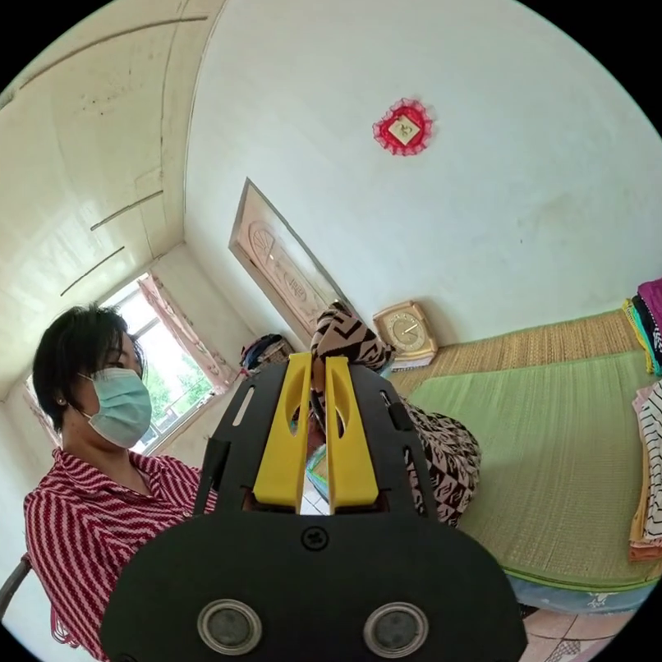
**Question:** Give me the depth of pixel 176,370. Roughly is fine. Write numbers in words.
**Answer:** two hundred eighty-four centimetres

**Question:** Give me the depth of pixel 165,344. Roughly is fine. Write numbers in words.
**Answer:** two hundred eighty-three centimetres

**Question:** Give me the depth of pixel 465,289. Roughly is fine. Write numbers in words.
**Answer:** one hundred eleven centimetres

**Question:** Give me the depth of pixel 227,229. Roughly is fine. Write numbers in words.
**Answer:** two hundred seventeen centimetres

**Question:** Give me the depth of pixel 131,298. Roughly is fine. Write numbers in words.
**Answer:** two hundred sixty-five centimetres

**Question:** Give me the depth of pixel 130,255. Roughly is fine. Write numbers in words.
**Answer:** two hundred nineteen centimetres

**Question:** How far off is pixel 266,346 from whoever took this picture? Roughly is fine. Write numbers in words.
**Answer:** two hundred fifty-six centimetres

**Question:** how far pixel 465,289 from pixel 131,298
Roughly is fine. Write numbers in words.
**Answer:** four hundred two centimetres

